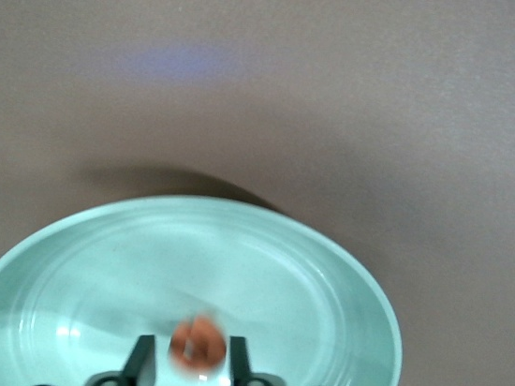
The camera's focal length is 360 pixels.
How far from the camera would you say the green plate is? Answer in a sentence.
From the lens, the green plate is about 0.156 metres away.
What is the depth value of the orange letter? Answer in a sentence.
The orange letter is at a depth of 0.155 metres.
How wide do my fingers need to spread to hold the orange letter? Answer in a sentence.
The orange letter has a width of 0.023 metres.
